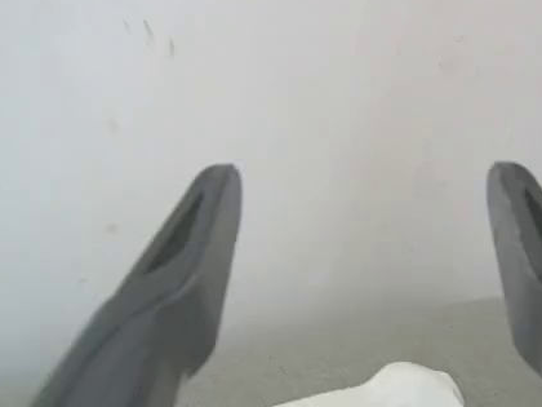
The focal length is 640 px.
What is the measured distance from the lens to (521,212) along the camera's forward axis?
0.089m

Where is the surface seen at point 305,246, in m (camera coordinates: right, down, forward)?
(0.033, 0.039, 0.627)

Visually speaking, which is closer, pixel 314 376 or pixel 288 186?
pixel 314 376

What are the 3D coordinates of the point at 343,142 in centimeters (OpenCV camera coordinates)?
(6.5, -5.4, 57.6)

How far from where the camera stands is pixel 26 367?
577 mm

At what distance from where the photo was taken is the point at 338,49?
20.37 inches

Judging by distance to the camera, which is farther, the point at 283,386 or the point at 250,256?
the point at 250,256

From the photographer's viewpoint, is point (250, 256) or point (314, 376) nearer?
point (314, 376)

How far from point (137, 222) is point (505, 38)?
37.3 centimetres

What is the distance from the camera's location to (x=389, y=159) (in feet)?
1.994

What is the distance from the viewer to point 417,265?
71.2cm

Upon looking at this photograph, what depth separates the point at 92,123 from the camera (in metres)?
0.477

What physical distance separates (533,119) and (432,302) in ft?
0.812

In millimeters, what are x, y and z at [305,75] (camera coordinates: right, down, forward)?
(27, -104, 519)

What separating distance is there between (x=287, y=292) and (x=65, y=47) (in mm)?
324

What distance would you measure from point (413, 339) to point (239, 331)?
177mm

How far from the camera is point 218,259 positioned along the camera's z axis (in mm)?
92

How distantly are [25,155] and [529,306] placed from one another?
1.454 feet

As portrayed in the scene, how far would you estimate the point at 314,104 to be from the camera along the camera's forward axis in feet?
1.768

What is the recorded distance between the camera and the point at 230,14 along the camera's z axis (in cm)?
46.7

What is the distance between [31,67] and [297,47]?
189mm
